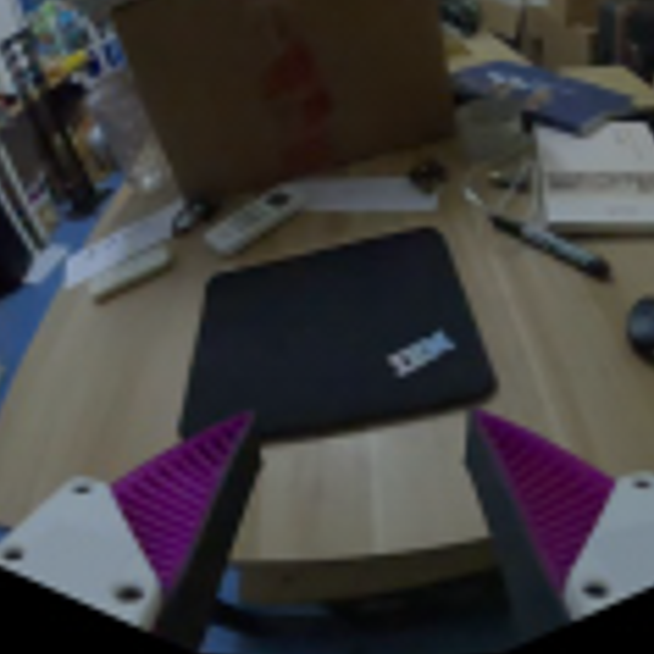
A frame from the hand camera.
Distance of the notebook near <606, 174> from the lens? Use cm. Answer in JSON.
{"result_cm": 46.7}
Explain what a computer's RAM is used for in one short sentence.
RAM temporarily holds the data and programs a computer is currently using.
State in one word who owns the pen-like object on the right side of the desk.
Unknown
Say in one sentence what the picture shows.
A gripper with two purple-ribbed fingers is held over a cluttered wooden desk.
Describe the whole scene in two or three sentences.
A light wooden desk holds a flat black item with rounded corners, a pale handset with buttons, some papers and a dark marker-like pen. A big brown cardboard box stands at the back, and more clutter is visible behind it. The two fingers of a gripper reach in from the bottom of the view.
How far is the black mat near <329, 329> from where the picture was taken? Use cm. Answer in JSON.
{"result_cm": 43.7}
